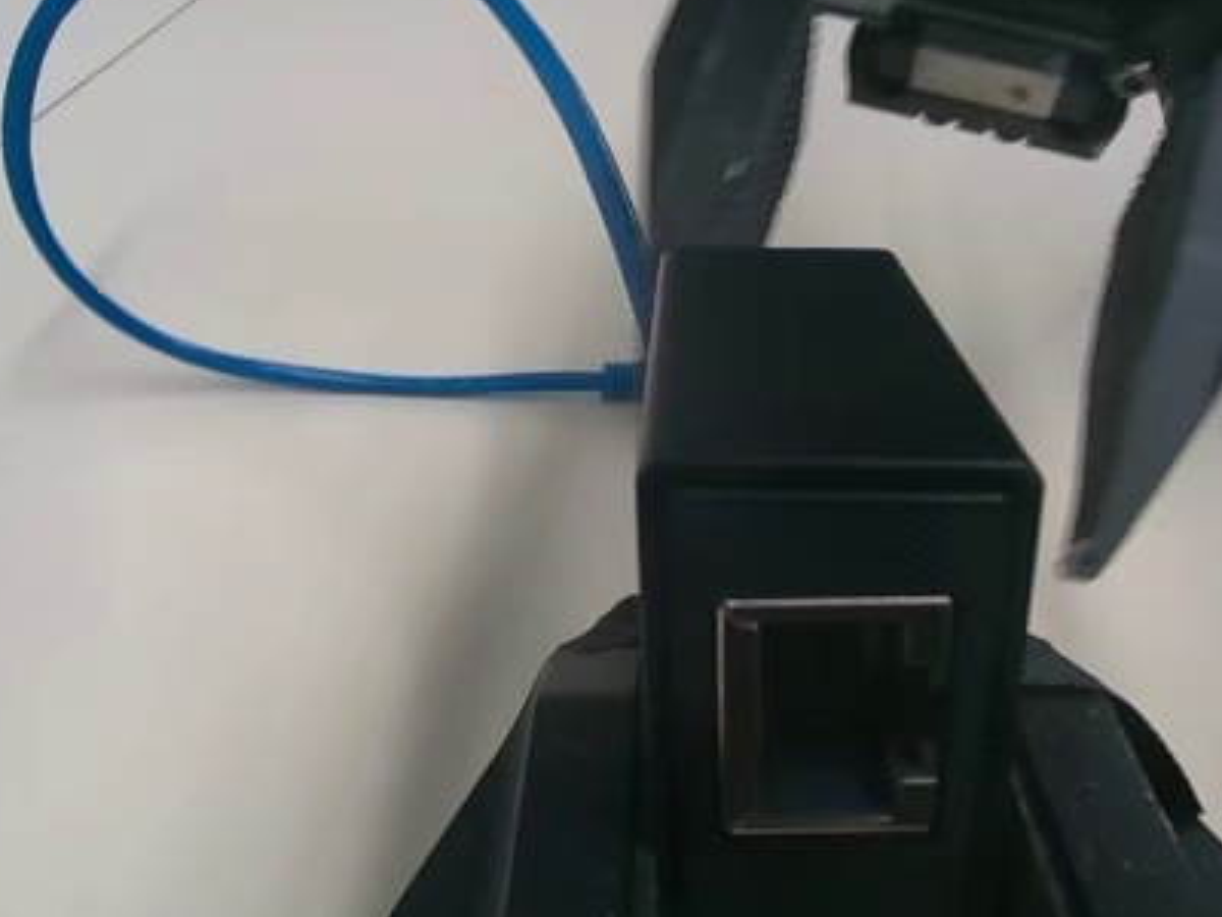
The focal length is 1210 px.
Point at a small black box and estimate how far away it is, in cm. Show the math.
Location: (838, 490)
Edges: (649, 745), (1009, 745)
Size in pixels = 1009 - 649 = 360 px
Actual size ~ 2.0 cm
Depth = focal length * actual size / size in pixels = 1210 * 2.0 / 360 = 6.7 cm
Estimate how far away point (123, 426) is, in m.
0.267
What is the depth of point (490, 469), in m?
0.277
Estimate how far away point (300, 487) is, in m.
0.263
